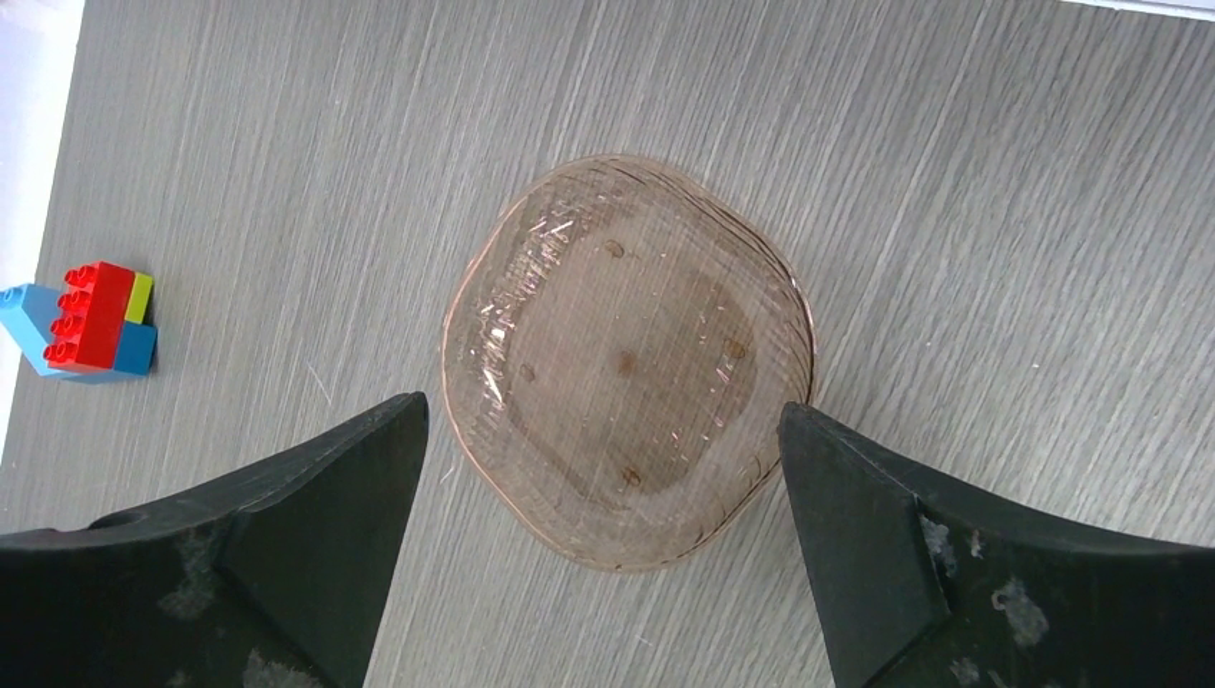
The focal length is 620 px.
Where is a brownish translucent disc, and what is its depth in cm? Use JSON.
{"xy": [631, 340], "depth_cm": 24.7}
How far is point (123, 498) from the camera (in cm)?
41.2
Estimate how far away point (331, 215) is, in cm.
32.1
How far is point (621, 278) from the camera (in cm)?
24.9
